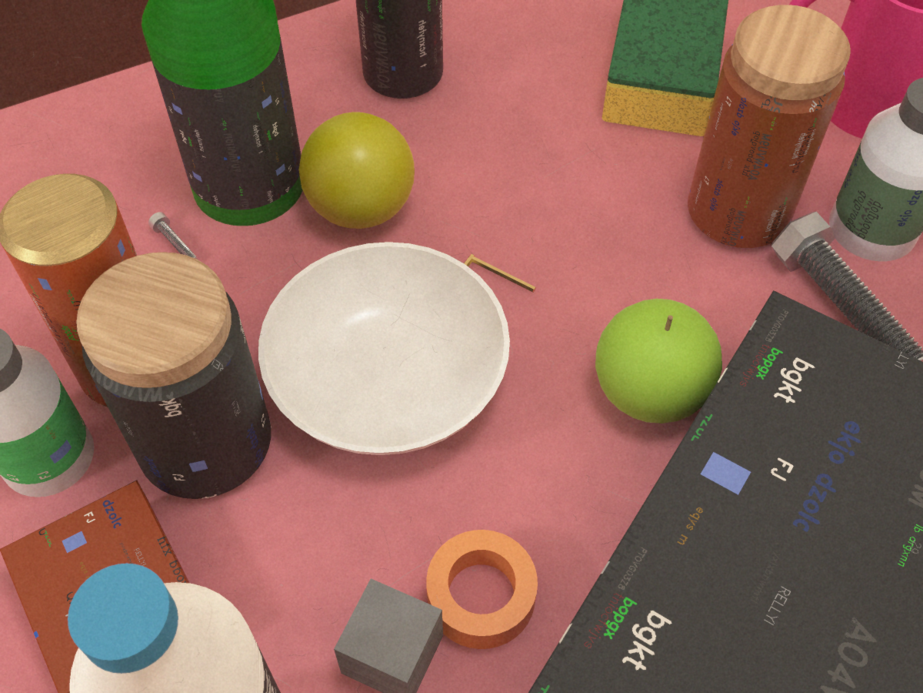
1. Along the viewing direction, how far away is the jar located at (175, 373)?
0.470 m
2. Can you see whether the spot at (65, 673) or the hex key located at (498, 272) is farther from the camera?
the hex key located at (498, 272)
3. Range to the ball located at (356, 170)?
0.611 m
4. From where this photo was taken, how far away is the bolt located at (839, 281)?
0.614 m
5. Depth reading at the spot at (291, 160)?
0.648 m
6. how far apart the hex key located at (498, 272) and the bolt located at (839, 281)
0.190 m
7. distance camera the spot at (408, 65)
0.694 m
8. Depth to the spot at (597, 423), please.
0.591 m
